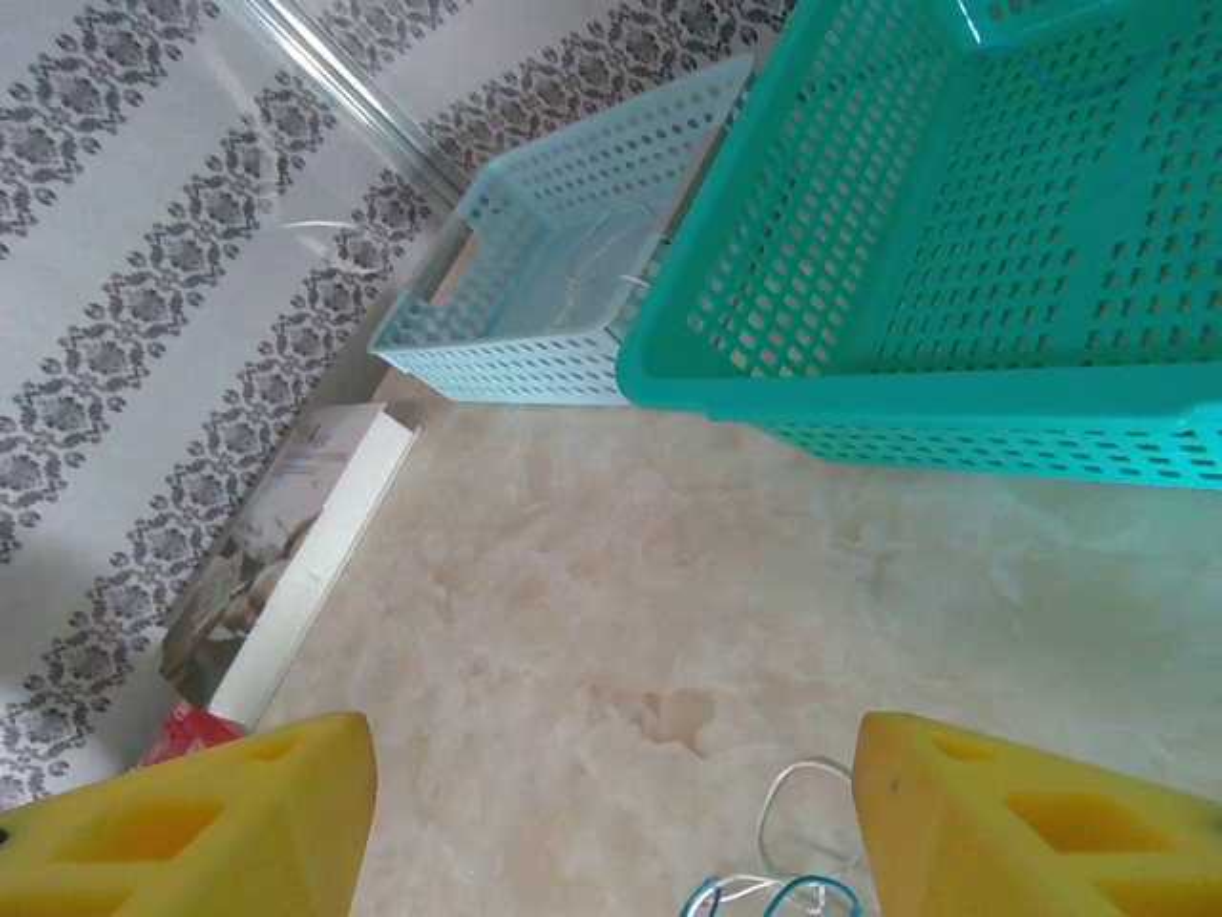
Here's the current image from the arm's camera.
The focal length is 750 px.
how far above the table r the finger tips 0.195 meters.
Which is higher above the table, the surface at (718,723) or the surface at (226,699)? The surface at (226,699).
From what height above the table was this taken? 0.269 meters.
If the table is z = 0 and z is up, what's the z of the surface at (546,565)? 0.000 meters.
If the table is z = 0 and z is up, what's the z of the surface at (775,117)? 0.096 meters.
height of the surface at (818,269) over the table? 0.041 meters.
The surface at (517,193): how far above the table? 0.052 meters.
